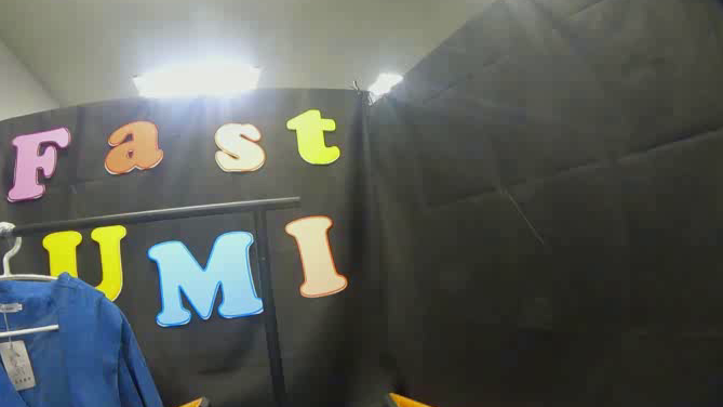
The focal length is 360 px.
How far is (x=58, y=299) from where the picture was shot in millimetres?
349

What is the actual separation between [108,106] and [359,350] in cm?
152.5

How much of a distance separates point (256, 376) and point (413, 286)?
0.614m

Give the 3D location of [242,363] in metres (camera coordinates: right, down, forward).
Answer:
(-0.363, 0.573, 0.936)

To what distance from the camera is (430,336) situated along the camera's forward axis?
98.1cm

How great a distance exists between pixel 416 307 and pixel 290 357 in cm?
46.1

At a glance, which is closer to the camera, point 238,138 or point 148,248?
point 148,248

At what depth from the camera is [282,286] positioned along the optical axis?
1.095 m

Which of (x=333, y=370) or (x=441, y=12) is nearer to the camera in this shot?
(x=333, y=370)

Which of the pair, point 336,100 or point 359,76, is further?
point 359,76

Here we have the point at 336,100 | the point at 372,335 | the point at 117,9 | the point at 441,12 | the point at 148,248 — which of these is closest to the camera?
the point at 148,248

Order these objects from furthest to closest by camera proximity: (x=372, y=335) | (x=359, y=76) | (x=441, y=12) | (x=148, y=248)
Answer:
(x=359, y=76)
(x=441, y=12)
(x=372, y=335)
(x=148, y=248)

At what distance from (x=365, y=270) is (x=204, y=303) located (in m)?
0.584

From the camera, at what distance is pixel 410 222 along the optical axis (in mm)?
1162

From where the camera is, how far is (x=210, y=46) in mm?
2768

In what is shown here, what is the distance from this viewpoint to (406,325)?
3.599ft

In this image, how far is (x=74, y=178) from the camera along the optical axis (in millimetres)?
984

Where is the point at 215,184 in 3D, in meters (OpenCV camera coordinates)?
(-0.527, -0.088, 1.178)

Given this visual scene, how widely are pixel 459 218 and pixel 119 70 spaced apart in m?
3.544

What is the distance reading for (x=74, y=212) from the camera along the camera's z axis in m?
0.944

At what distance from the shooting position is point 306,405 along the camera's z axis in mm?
985

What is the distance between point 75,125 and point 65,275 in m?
1.109

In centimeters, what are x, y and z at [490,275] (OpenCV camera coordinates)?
(33.5, 19.5, 82.3)
